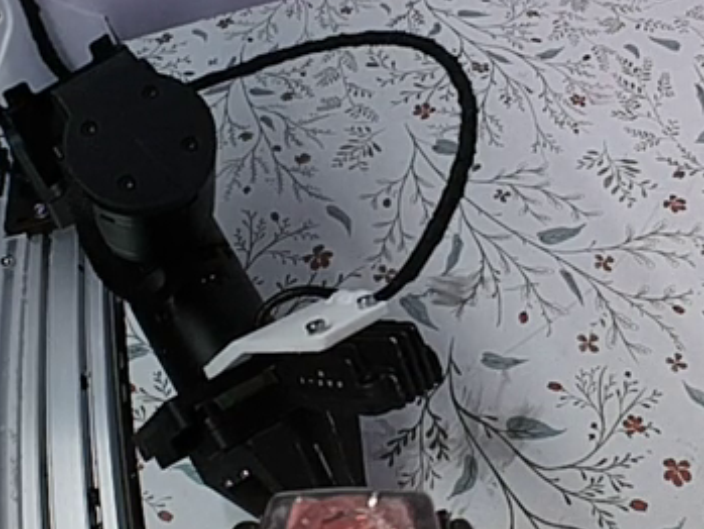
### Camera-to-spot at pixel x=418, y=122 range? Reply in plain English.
52.3 cm.

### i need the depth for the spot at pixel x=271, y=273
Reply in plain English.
Roughly 44.3 cm from the viewpoint.

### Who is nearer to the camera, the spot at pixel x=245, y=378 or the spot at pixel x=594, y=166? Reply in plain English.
The spot at pixel x=245, y=378.

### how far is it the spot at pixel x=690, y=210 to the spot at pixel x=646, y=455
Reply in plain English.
My estimate is 18.9 cm.

